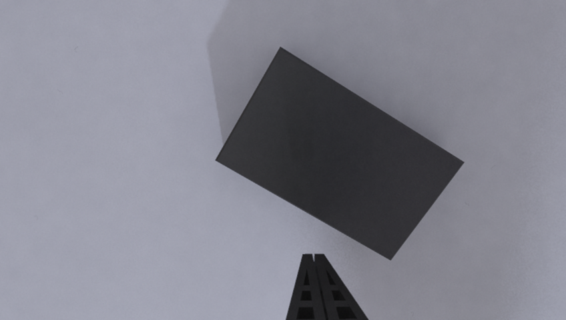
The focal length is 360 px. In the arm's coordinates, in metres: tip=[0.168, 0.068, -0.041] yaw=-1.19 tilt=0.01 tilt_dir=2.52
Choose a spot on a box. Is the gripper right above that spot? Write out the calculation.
Box: at (336, 156)
Going straight down, the gripper lands at: (306, 224)
Error right in the picture ≈ 0.010 m
Error up in the picture ≈ 0.037 m
Picture right, in the arm's axes = (cos(yaw), sin(yaw)) = (cos(-1.19), sin(-1.19)) = (0.372, -0.928)
Picture up, in the arm's axes = (-sin(yaw), cos(yaw)) = (0.928, 0.372)
Move = error right · picture right + error up · picture up = 0.010 · (0.372, -0.928) + 0.037 · (0.928, 0.372) = (0.038, 0.004) m
Goal = tip + move = (0.168, 0.068) + (0.038, 0.004) = (0.206, 0.072) m
Distance to move = √(0.038² + 0.004²) = 0.038 m
Lined up (within 0.02 m)? 0.038 ≥ 0.02, so no
